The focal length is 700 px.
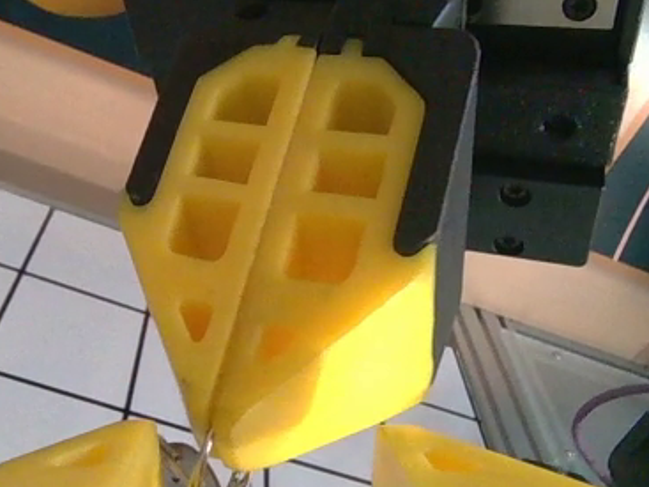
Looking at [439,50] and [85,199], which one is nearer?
[439,50]

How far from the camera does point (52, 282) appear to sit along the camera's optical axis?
514 mm

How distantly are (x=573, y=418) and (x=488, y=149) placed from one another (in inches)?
24.25

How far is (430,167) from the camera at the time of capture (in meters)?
0.103

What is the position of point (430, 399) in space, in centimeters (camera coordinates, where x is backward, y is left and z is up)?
(-62.1, -9.0, -13.3)

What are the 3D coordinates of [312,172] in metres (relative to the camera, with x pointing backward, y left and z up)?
(-0.107, 0.002, 0.011)

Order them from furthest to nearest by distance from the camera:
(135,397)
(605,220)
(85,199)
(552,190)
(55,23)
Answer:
(605,220)
(85,199)
(55,23)
(135,397)
(552,190)

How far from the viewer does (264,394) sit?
0.307 ft

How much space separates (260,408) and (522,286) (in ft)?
2.364

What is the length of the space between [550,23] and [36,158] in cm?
60.4

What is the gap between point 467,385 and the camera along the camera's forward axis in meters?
0.668

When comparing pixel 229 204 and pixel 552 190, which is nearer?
pixel 229 204

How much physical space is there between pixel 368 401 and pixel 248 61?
59mm

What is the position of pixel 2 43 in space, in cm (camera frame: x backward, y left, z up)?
(-58.6, 28.5, 17.7)

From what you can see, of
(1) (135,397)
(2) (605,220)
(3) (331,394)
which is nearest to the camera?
(3) (331,394)

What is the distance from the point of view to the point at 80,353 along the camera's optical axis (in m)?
0.475

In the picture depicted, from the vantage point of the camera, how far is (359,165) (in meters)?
0.107

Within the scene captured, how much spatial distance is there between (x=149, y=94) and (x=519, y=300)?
451 mm

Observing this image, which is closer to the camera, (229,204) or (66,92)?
(229,204)

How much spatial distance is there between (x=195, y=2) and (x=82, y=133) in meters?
0.540

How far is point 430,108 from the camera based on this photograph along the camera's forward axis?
10.8cm

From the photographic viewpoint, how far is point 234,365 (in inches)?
3.77

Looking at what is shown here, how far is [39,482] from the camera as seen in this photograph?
72 millimetres
